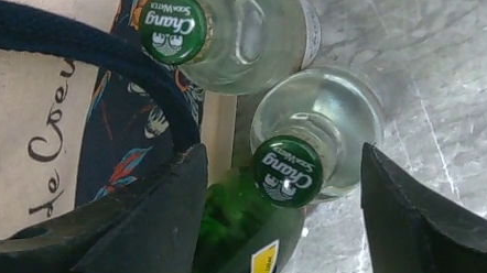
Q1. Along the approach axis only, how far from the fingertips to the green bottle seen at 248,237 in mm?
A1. Something like 11 millimetres.

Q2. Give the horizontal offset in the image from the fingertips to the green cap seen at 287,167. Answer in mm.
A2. Roughly 2 millimetres right.

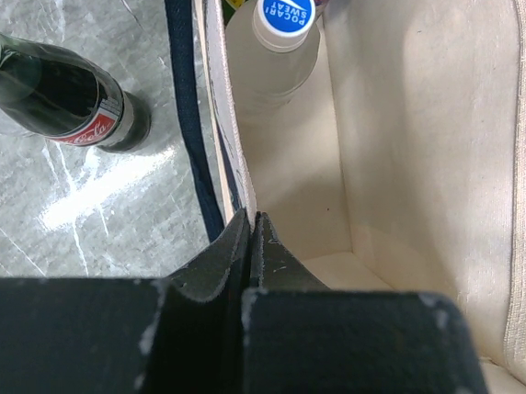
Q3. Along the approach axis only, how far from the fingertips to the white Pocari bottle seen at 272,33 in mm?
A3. Something like 85 millimetres.

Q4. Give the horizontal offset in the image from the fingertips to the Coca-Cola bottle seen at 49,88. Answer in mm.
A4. Roughly 108 millimetres left.

